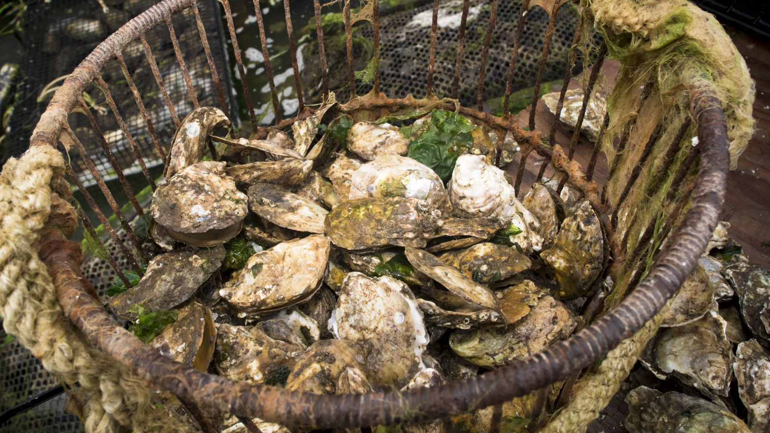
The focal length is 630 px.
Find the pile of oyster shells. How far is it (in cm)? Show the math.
Location: (359, 270)
Endpoints: (140, 240), (590, 293)
Size in the image = √((590 − 140)² + (293 − 240)²) = 453 px
Actual size ≈ 37.1 cm
Distance = focal length × actual size ÷ size in the image = 630 × 37.1 ÷ 453 = 51.6 cm
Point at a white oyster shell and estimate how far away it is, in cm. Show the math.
Location: (381, 327)
Endpoints: (352, 272), (409, 380)
Size in the image = √((409 − 352)² + (380 − 272)²) = 122 px
Actual size ≈ 9.1 cm
Distance = focal length × actual size ÷ size in the image = 630 × 9.1 ÷ 122 = 47.0 cm
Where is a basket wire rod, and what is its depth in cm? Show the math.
Location: (562, 92)
Endpoints: (541, 175), (581, 14)
Size in the image = √((581 − 541)² + (175 − 14)²) = 166 px
Actual size ≈ 14.4 cm
Distance = focal length × actual size ÷ size in the image = 630 × 14.4 ÷ 166 = 54.7 cm
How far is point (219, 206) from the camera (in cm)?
51.9
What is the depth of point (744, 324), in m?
0.536
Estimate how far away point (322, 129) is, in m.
0.636
